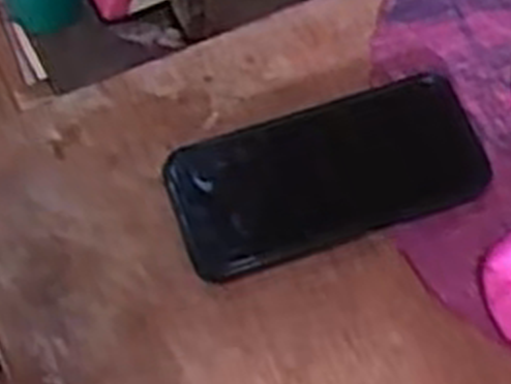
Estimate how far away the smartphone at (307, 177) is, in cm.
64.2
